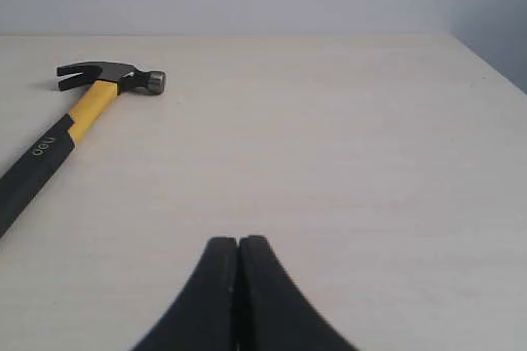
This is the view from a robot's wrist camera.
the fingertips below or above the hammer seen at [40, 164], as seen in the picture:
below
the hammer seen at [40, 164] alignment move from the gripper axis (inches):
left: 5.8 / down: 3.5
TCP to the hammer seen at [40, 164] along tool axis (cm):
26.1
